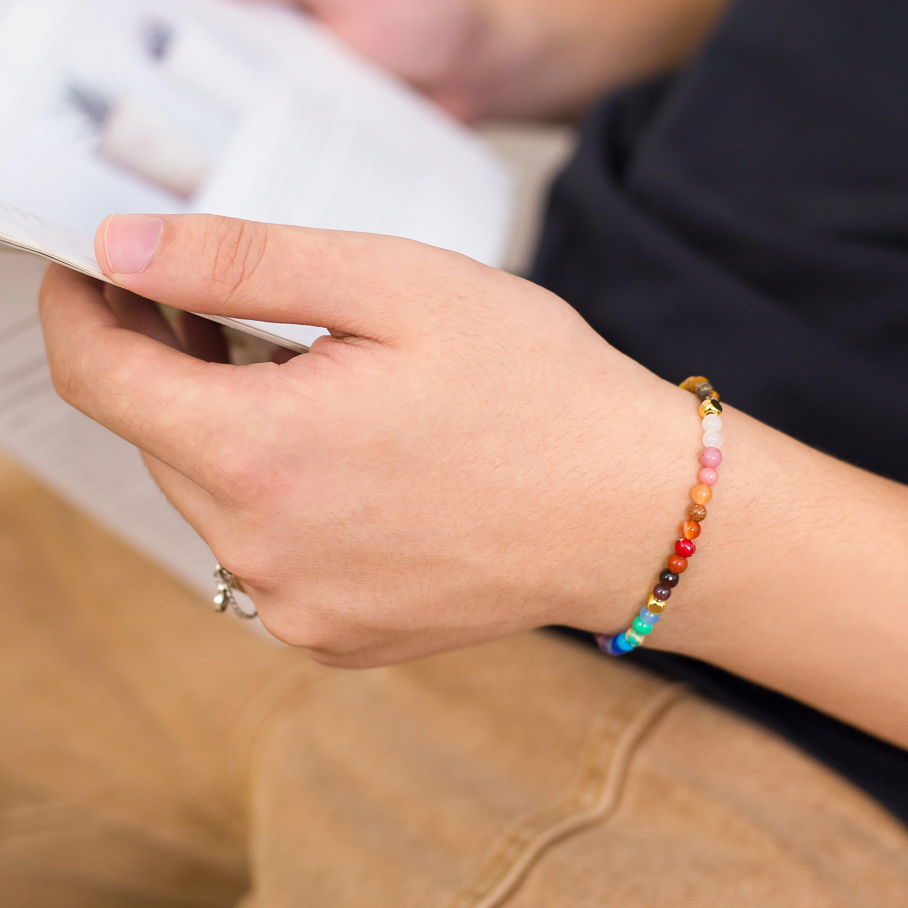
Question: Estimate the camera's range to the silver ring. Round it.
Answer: 22 cm

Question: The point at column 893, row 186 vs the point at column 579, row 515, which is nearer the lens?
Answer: the point at column 579, row 515

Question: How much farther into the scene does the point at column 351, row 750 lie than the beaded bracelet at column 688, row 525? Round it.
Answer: 8 cm

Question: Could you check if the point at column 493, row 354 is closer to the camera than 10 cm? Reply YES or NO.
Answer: NO

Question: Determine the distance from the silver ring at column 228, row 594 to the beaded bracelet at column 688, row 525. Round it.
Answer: 10 cm

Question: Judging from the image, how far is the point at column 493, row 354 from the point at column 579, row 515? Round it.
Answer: 4 cm

